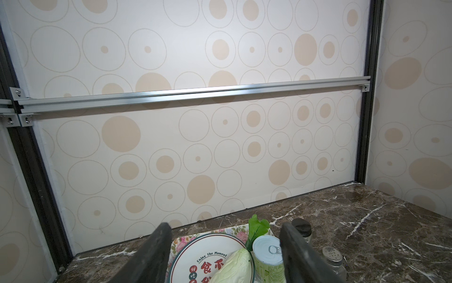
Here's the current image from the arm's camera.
(1) The white plate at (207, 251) right of the gripper? Reply YES or NO.
Solution: NO
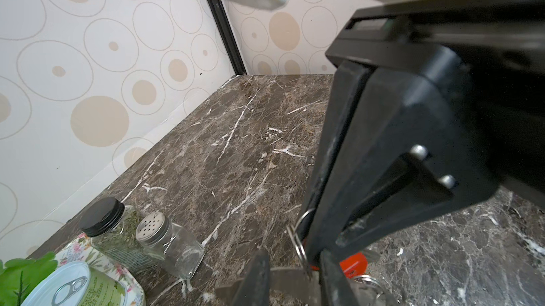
(2) The can right of the gripper? Reply YES or NO.
Solution: NO
